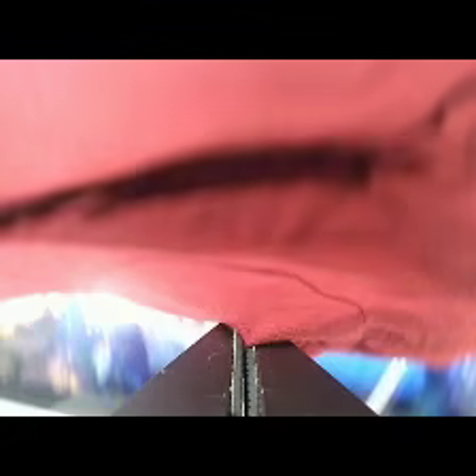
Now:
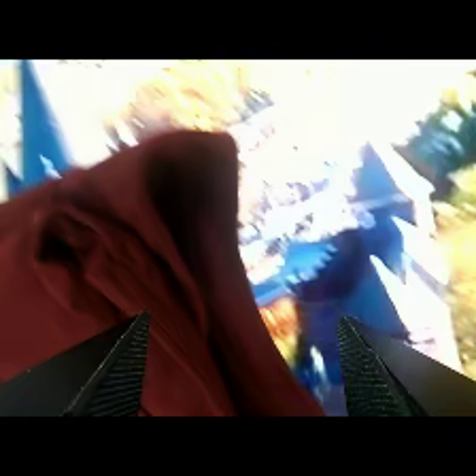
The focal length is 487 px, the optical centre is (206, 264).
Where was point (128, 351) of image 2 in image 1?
on the gripper
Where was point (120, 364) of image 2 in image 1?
on the gripper
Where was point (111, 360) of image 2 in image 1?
on the gripper
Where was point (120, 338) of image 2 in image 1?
on the gripper
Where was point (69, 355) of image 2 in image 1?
on the gripper
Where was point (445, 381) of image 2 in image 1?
on the gripper
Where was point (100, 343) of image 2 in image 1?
on the gripper
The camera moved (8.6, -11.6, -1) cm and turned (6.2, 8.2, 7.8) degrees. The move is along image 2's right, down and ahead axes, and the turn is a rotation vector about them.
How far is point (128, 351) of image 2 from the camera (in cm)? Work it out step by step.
In image 1: it moves with the camera, so can't triangulate
Estimated depth ≈ 15.3 cm
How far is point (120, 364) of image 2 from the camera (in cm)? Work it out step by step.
In image 1: it moves with the camera, so can't triangulate
Estimated depth ≈ 14.8 cm
